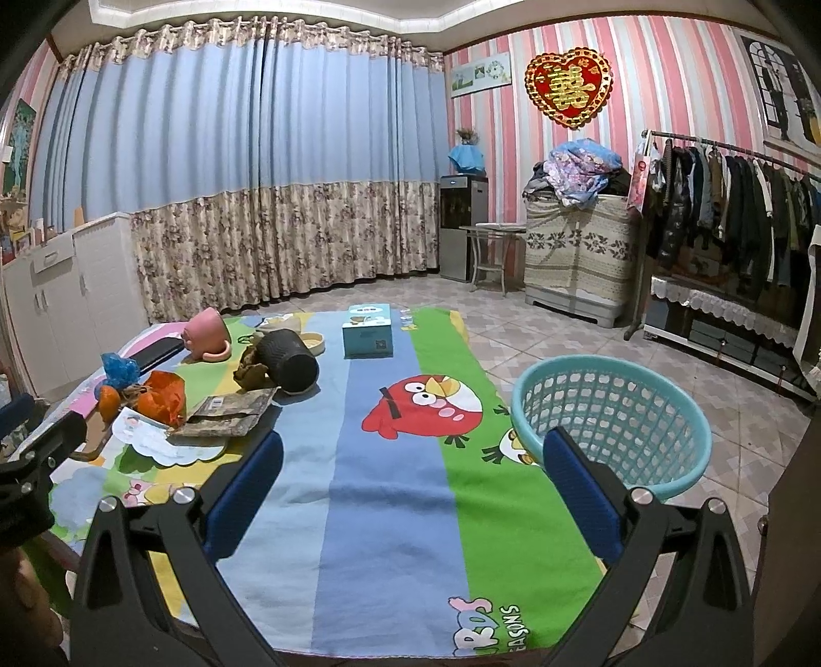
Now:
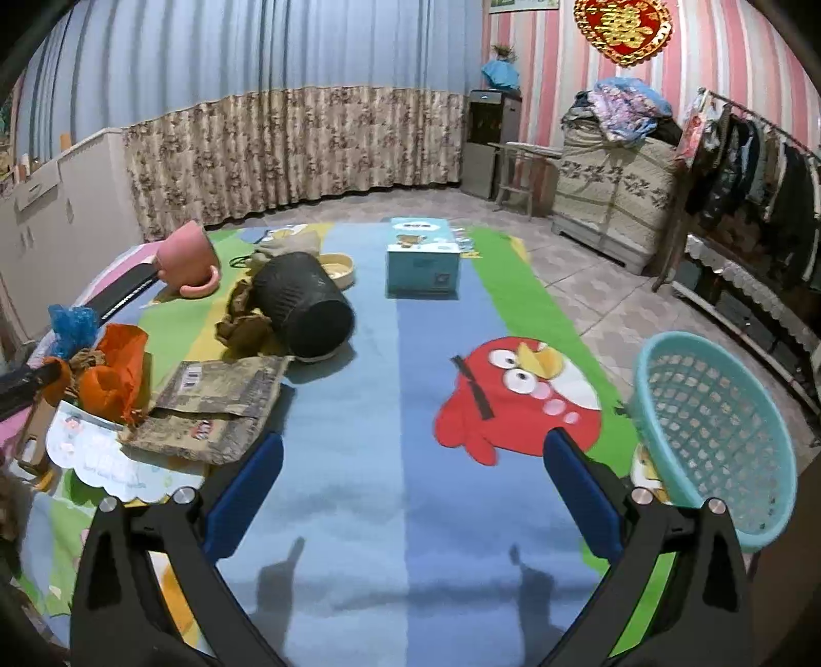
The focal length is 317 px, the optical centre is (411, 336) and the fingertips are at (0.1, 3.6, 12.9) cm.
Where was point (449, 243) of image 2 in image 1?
[385, 319]
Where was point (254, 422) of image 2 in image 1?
[256, 416]
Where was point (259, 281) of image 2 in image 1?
[260, 346]
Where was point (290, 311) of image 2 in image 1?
[279, 361]
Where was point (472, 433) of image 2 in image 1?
[385, 425]
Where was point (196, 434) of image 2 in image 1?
[221, 425]
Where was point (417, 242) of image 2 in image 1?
[363, 320]
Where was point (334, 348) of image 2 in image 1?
[307, 387]
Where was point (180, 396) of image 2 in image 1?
[210, 410]
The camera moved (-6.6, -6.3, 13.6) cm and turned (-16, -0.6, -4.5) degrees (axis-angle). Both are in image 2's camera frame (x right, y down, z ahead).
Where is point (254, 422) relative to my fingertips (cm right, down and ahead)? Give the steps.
Match in image 1: (256, 416)
Lens distortion: large, but it has little effect on this depth
Without the rotation = (256, 416) rotated by (16, 0.6, 4.5) degrees = (262, 314)
Parallax in y = 314 - 422 = -108 px
Pixels from centre = 314 - 336 = -22 px
Depth = (focal length × move down - pixels from centre × move ahead) / parallax = (317 × (-6.3) - (-22) × 13.6) / (-108) = (-1997.1 - (-299.2)) / (-108) = -1697.9 / (-108) = 15.7 cm
Right of the camera ≈ -8.8 cm
Down from the camera ≈ 4.8 cm
From the fingertips = (right, down, depth) - fingertips = (-8.8, 4.8, 15.7) - (0.1, 3.6, 12.9) = (-8.9, 1.2, 2.8) cm
Would the fingertips close on that exact spot? no
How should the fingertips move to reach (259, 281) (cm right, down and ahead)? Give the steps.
Match in image 1: (260, 346)
Lens distortion: too large to triangulate
Depth by eye ≈ 22.4 cm
Right of the camera ≈ -11.9 cm
Down from the camera ≈ -4.3 cm
From the fingertips = (right, down, depth) - fingertips = (-11.9, -4.3, 22.4) - (0.1, 3.6, 12.9) = (-12.0, -7.9, 9.5) cm
Would the fingertips close on that exact spot? no
